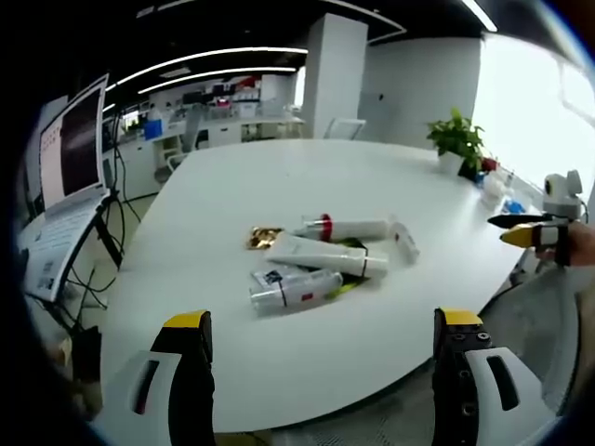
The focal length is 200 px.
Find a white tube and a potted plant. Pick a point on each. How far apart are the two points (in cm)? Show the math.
White tube: pixel (292, 250), depth ≈ 31.6 cm
Potted plant: pixel (457, 139), depth ≈ 74.9 cm
Offset across the image ≈ 91.9 cm
Depth offset = 74.9 - 31.6 = 43.3 cm
Straight-line distance = √(offset across the image² + depth offset²) = √(91.9² + 43.3²) = 101.6 cm
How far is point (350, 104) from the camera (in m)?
2.560
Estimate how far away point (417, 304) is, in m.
0.258
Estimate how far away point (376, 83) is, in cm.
263.6
